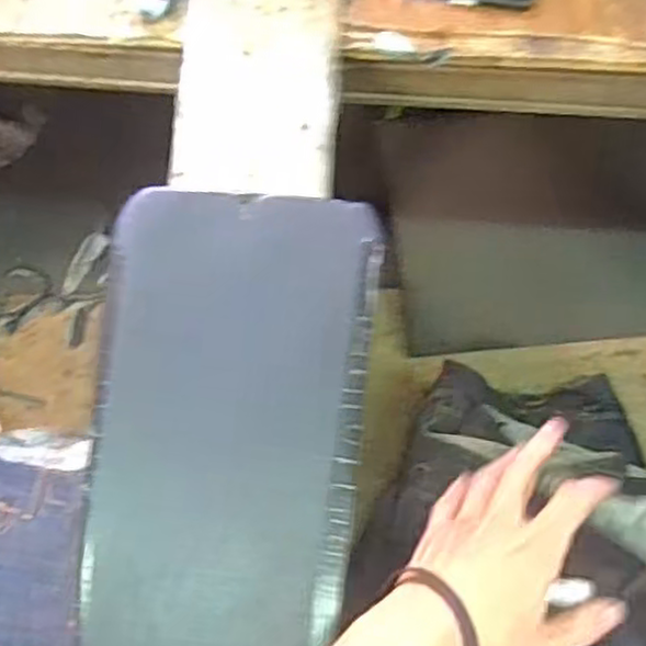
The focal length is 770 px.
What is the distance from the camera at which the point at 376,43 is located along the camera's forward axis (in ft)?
2.198

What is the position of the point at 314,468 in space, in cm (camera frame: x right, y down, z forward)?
(-0.8, 9.8, 52.4)

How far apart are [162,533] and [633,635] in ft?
1.456

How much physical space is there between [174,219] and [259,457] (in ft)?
0.606

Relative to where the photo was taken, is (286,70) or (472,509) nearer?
(472,509)

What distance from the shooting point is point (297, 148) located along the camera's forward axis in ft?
1.992

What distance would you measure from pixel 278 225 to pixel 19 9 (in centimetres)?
32.8

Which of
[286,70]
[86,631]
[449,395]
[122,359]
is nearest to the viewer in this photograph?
[86,631]

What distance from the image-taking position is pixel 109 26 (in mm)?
650

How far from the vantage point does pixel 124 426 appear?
1.734 feet

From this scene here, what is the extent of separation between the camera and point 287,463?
530 millimetres

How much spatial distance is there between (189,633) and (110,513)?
91 mm

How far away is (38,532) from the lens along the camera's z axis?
0.806m

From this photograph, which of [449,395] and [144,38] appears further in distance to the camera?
[449,395]

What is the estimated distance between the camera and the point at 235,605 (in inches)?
19.28

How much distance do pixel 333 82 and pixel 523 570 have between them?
393 millimetres

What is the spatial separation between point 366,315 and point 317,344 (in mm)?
41

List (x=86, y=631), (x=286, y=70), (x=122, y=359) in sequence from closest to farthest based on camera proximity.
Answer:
(x=86, y=631) < (x=122, y=359) < (x=286, y=70)

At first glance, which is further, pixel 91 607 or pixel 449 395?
pixel 449 395

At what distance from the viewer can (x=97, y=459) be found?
51.4 cm

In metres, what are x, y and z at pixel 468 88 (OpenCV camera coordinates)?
(0.131, -0.216, 0.716)

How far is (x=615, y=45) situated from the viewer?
67.0cm

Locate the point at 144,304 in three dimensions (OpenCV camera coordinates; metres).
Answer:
(-0.132, -0.014, 0.551)
